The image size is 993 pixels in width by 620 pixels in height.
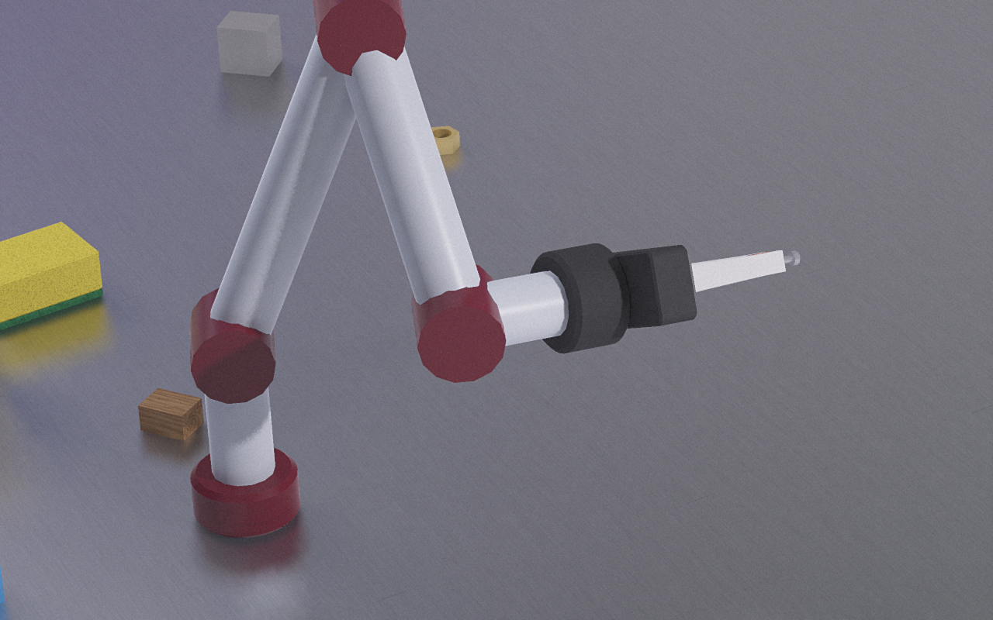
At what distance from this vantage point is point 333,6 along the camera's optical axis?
2.170 m

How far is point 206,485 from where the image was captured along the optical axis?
235.2 centimetres

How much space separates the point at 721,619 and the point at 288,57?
0.940m

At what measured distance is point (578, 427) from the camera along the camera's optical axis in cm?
246.4

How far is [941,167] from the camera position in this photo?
9.157ft

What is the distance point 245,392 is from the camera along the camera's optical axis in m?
2.303

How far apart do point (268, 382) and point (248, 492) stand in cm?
8.8

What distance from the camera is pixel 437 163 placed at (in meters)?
2.198

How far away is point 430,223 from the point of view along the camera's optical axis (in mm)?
2188

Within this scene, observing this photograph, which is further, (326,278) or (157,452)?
(326,278)

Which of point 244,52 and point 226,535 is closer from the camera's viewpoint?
point 226,535

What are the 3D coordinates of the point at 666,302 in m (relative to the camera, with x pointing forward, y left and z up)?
(2.210, -0.109, 0.005)

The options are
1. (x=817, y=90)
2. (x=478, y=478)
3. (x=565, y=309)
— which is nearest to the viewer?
(x=565, y=309)

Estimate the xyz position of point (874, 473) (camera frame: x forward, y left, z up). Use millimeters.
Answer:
(2396, -264, -114)

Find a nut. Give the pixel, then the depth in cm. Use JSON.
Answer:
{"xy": [446, 139], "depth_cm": 283.9}

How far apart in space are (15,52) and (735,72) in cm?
64.0

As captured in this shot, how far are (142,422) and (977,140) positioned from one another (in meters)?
0.771

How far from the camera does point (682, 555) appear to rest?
231.7 cm
